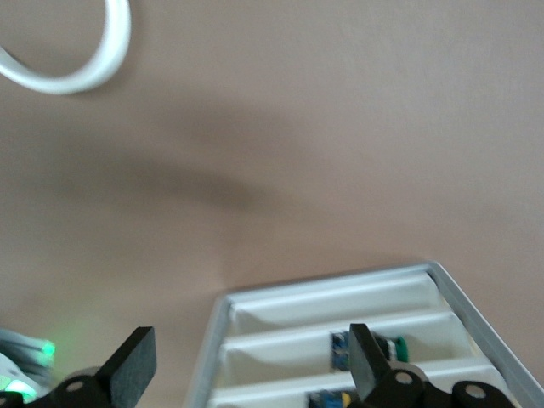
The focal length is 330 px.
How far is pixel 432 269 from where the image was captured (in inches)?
15.42

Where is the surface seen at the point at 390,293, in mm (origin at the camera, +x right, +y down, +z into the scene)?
(142, 106, 403)

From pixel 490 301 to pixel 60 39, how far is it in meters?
0.587

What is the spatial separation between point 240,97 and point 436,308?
11.88 inches

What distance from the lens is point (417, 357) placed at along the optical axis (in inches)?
13.68

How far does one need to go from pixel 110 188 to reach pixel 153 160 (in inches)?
2.70

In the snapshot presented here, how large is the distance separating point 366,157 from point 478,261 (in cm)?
19.9

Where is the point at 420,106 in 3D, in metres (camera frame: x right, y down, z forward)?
(0.151, -0.104, 0.338)

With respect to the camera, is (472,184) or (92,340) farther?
(92,340)

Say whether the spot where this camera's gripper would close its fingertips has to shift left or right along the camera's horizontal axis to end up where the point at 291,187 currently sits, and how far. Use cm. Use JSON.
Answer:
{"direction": "right", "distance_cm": 2.9}

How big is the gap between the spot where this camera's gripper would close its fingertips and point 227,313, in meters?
0.263

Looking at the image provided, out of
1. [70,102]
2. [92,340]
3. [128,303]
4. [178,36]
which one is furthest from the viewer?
[92,340]

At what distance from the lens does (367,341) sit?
130mm

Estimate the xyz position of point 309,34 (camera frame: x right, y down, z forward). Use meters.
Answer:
(0.034, -0.168, 0.318)

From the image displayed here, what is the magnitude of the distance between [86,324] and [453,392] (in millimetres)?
523

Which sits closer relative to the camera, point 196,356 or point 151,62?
point 151,62

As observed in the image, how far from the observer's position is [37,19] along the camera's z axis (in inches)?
12.80

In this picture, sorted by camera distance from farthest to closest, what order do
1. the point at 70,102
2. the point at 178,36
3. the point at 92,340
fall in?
the point at 92,340 → the point at 70,102 → the point at 178,36

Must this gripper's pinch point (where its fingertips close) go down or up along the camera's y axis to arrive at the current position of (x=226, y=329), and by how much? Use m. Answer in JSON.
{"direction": "down", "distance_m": 0.083}

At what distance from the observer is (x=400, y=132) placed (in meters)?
0.350

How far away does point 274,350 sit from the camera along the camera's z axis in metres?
0.358

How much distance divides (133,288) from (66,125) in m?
0.225

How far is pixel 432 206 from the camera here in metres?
0.380

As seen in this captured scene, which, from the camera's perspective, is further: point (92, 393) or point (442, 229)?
point (442, 229)

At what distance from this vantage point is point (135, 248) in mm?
426

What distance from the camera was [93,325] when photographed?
48.3 centimetres

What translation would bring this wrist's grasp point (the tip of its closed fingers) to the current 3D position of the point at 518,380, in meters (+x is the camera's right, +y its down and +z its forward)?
(0.194, 0.067, 0.081)
